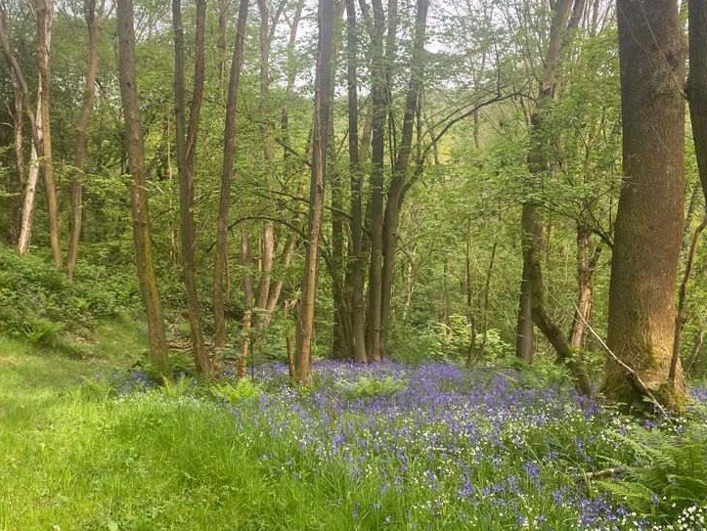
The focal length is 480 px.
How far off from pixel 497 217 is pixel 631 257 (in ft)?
13.6

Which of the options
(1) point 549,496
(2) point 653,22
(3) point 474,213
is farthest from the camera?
(3) point 474,213

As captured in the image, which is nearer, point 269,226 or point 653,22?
point 653,22

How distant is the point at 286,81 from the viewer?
12.0m

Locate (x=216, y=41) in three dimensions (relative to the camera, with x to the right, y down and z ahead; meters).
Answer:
(-3.36, -5.44, 11.46)

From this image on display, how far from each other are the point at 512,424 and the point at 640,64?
394cm

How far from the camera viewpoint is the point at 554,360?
10375mm

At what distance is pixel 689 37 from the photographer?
3507mm

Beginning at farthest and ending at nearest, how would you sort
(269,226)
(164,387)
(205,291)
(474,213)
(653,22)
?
(205,291) > (269,226) > (474,213) > (164,387) > (653,22)

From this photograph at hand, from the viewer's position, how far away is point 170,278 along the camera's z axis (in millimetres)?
16122

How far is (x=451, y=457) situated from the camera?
4.00 meters

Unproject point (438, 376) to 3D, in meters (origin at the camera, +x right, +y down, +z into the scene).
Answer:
(1.36, 1.83, 7.94)

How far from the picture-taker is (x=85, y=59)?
20.1 meters

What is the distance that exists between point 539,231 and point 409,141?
3.99m

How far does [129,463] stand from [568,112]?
23.8 feet

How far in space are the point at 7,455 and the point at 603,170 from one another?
329 inches

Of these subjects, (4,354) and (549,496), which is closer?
(549,496)

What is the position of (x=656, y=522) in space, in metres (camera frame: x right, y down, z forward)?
(1.77, 1.52, 2.96)

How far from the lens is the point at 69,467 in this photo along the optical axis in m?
3.95

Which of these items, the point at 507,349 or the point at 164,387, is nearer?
the point at 164,387

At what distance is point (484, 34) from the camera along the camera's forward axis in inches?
369

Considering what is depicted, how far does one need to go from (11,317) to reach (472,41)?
12054 mm

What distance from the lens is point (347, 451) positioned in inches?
162
